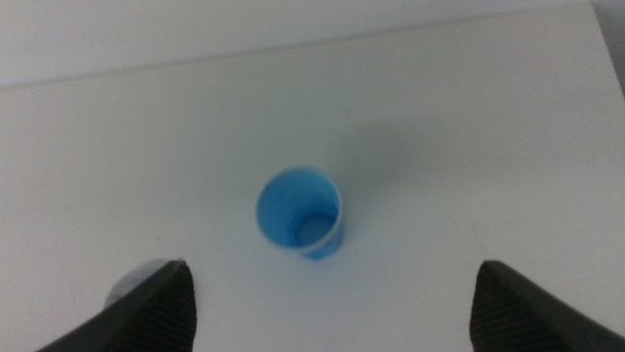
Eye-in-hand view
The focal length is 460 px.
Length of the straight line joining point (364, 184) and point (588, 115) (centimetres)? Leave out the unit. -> 21.2
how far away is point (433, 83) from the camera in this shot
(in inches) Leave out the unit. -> 18.5
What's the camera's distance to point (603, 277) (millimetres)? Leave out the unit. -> 367
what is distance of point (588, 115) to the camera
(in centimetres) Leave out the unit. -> 42.5
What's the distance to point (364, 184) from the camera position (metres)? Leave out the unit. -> 0.439
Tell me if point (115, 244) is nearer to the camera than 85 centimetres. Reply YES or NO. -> YES
